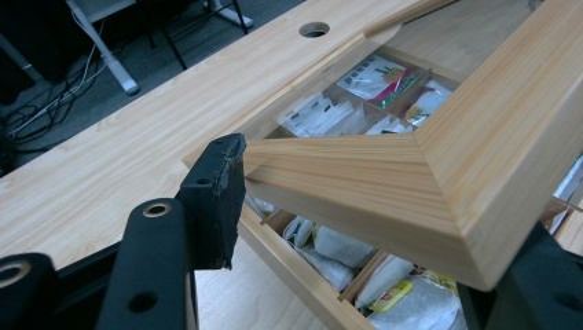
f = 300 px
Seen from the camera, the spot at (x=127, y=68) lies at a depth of 1.765m.
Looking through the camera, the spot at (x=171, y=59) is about 1.760m away.
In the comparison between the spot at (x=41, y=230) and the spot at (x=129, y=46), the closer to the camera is the spot at (x=41, y=230).
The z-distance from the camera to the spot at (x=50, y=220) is 0.321m.
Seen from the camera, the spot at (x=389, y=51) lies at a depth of 0.302m.
